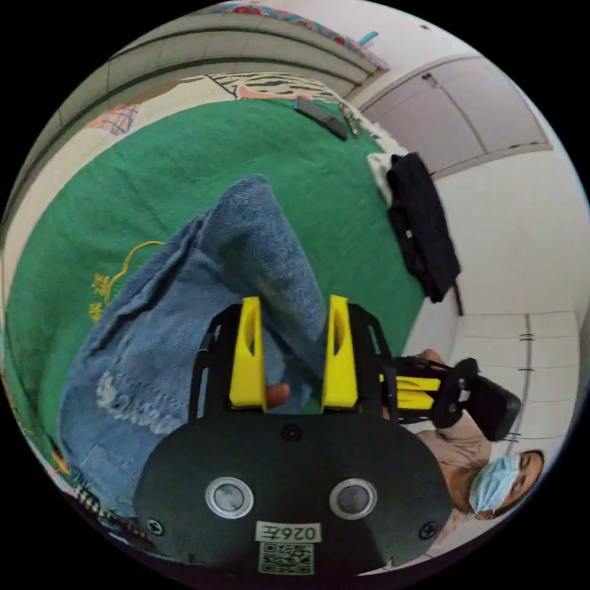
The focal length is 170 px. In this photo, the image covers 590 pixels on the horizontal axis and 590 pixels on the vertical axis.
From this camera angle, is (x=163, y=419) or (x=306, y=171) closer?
(x=163, y=419)

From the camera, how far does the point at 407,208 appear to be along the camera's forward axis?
1.159 ft

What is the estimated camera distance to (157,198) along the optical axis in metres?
0.156

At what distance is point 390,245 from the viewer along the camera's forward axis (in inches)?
15.09

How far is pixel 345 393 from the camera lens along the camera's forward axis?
2.52 inches

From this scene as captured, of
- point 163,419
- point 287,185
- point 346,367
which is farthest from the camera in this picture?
point 287,185

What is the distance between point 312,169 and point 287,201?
0.361 feet

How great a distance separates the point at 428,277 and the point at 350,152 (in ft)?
1.357

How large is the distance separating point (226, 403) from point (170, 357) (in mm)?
150

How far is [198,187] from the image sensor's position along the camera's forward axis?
0.183 m

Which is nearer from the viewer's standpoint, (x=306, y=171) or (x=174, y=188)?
(x=174, y=188)

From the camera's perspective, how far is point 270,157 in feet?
0.772

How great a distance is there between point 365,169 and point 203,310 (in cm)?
49.7

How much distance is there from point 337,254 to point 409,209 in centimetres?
27.5

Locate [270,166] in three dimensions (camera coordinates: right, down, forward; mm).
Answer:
(-45, -220, 236)

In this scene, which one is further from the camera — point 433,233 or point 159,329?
point 433,233

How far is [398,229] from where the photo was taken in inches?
15.49

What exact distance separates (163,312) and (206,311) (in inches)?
2.03

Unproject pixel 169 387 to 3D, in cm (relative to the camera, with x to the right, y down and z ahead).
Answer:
(-15.1, 10.4, 15.5)

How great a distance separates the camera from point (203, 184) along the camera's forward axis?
18.6cm

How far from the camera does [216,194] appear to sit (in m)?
0.196

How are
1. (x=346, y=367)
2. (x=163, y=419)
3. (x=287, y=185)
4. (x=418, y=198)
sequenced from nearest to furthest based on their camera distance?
1. (x=346, y=367)
2. (x=163, y=419)
3. (x=287, y=185)
4. (x=418, y=198)

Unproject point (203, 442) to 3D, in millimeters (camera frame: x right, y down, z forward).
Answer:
(-31, 47, 40)
